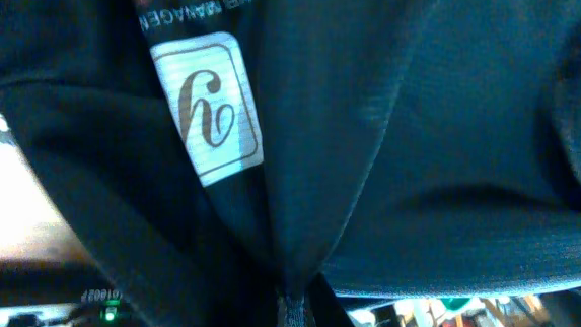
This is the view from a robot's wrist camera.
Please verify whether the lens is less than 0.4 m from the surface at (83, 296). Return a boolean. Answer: true
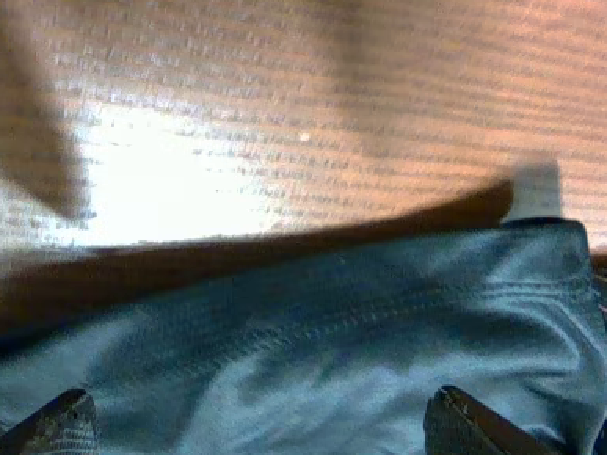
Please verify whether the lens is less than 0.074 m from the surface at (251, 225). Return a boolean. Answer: false
